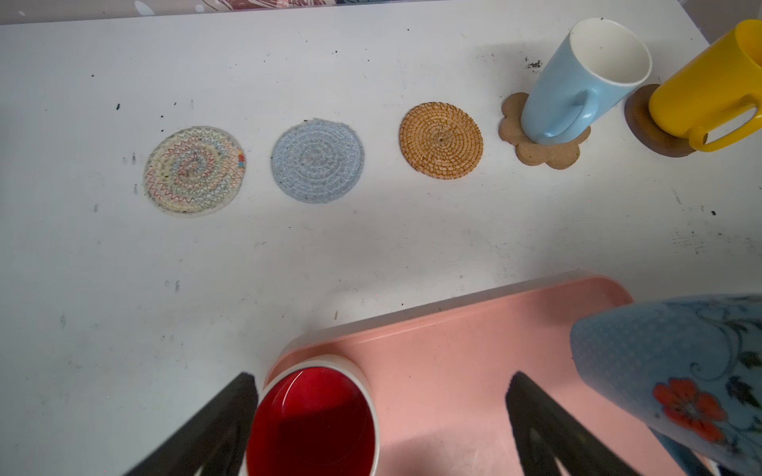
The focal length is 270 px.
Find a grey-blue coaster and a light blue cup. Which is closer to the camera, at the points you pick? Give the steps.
Grey-blue coaster: pixel (318, 157), depth ≈ 31.4 cm
Light blue cup: pixel (578, 91), depth ≈ 26.2 cm
Compare the depths: 26.2 < 31.4
Closer to the camera: light blue cup
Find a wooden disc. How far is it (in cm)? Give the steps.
Location: (440, 136)
Edge pixels: (402, 121), (479, 160)
Span in the image = √((479 − 402)² + (160 − 121)²) = 86 px
Real span ≈ 10.7 cm
Distance from the camera = focal length × real span ÷ span in the image = 270 × 10.7 ÷ 86 = 33.6 cm
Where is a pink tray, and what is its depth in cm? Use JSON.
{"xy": [440, 356], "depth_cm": 26.1}
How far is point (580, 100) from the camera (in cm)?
26.3
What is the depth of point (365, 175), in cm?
31.9
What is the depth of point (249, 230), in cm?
28.7
